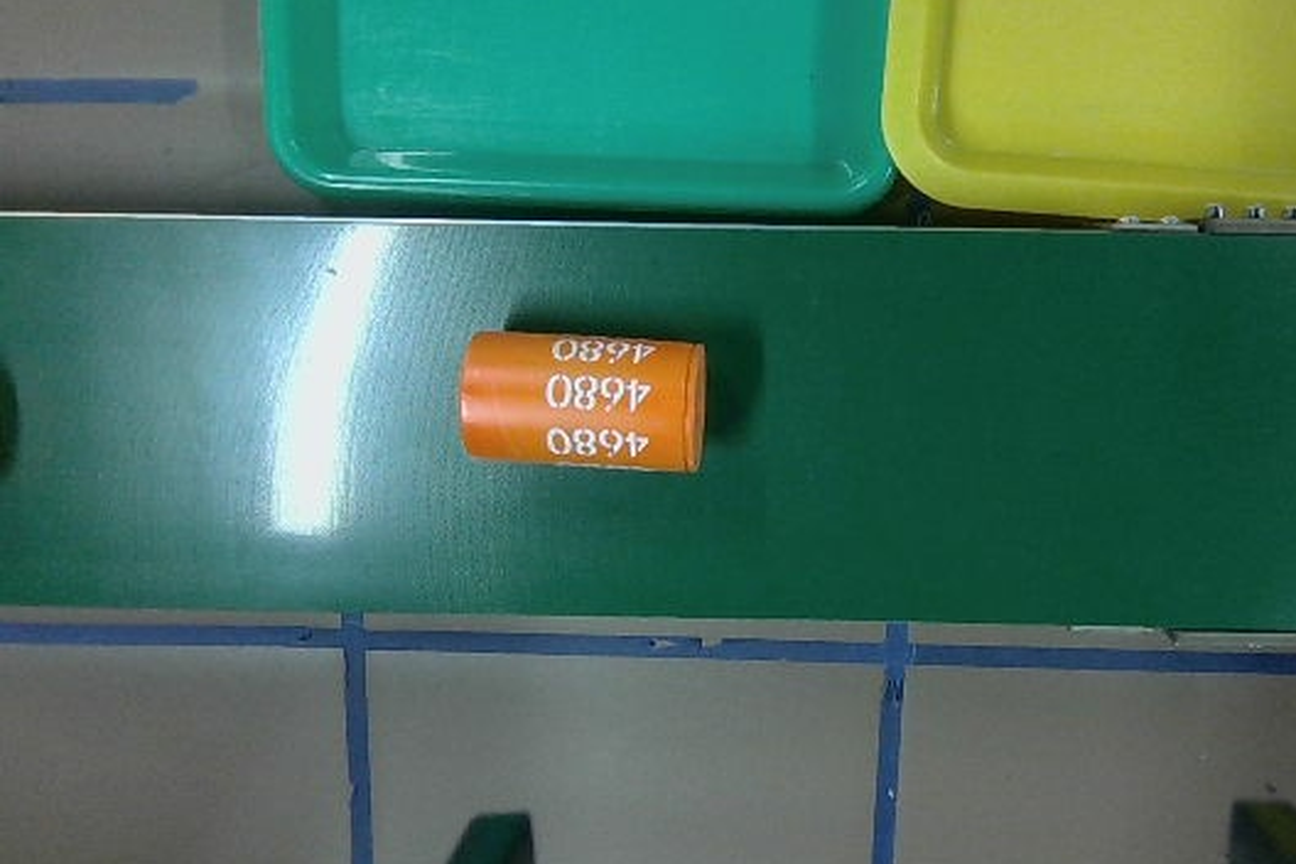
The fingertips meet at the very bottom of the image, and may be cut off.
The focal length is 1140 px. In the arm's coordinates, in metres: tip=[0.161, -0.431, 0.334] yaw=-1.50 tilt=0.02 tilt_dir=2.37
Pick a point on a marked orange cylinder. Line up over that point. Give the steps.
Marked orange cylinder: at (543, 396)
Spot straight below the gripper: (833, 488)
Error right in the picture: about -0.099 m
Error up in the picture: about 0.041 m
Picture right, in the arm's axes = (cos(yaw), sin(yaw)) = (cos(-1.50), sin(-1.50)) = (0.071, -0.997)
Picture up, in the arm's axes = (-sin(yaw), cos(yaw)) = (0.997, 0.071)
Move = error right * picture right + error up * picture up = -0.099 * (0.071, -0.997) + 0.041 * (0.997, 0.071) = (0.034, 0.102) m
New position = tip + move = (0.161, -0.431) + (0.034, 0.102) = (0.195, -0.329) m
Distance to move = sqrt(0.034^2 + 0.102^2) = 0.108 m
Already lined up (within 0.02 m)? 0.108 >= 0.02, so no
